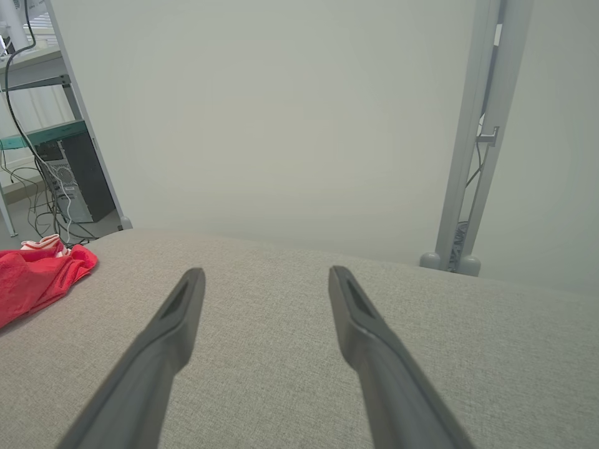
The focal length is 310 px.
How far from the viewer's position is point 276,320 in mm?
333

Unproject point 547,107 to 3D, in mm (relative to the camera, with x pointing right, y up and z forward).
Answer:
(389, 184, 521)

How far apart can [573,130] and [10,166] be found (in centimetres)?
269.6

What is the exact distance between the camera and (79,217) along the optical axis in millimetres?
1473

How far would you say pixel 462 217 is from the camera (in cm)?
65.4

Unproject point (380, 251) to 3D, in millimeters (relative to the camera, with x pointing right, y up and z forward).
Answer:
(182, -62, 732)

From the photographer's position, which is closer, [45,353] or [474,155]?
[45,353]

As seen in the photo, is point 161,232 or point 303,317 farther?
point 161,232

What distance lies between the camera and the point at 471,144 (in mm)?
587

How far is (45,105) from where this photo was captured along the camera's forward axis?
6.264ft

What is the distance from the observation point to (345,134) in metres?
0.65

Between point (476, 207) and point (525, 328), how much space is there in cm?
35.0

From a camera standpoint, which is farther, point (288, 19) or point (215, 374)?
point (288, 19)

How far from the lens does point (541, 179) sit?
56.8cm

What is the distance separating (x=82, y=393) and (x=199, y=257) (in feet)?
0.79

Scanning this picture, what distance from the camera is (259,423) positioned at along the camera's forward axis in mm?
235

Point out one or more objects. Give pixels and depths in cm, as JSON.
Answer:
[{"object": "garment", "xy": [17, 290], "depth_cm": 33.3}]

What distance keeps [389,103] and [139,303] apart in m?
0.54
